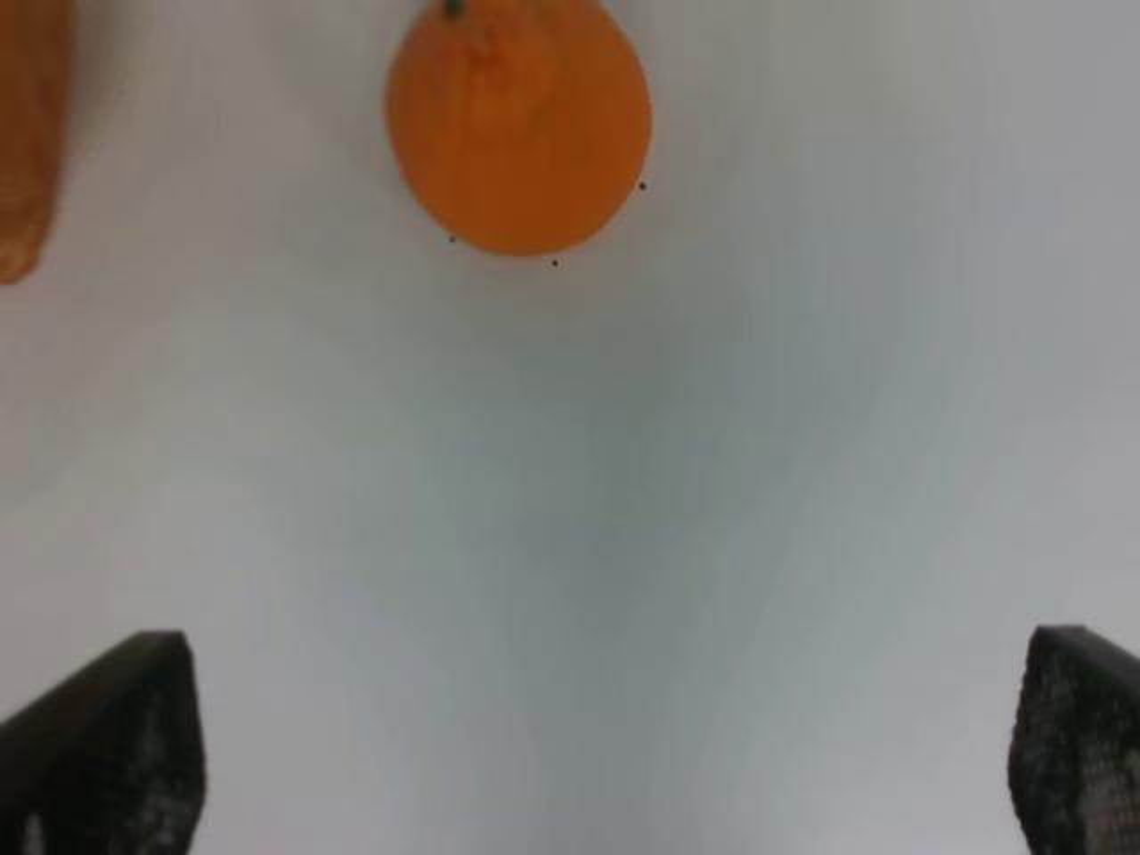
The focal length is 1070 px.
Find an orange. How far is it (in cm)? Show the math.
Position in the image: (521, 116)
Endpoints: (389, 128), (651, 128)
Span in the image = 651 - 389 = 262 px
Real span ~ 8.2 cm
Depth = focal length * real span / span in the image = 1070 * 8.2 / 262 = 33.5 cm
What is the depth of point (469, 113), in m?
0.307
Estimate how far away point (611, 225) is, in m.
0.368
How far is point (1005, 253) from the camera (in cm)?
35.5
